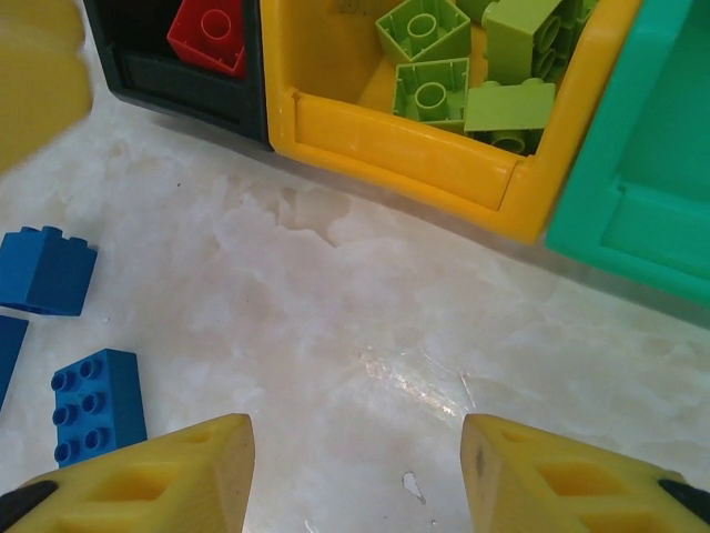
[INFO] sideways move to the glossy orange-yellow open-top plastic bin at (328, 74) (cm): left by 1.1
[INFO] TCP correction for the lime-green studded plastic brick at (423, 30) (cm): right by 3.2; up by 8.5
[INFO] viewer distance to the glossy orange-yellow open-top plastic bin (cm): 19.0
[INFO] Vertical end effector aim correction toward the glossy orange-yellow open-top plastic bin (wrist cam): up
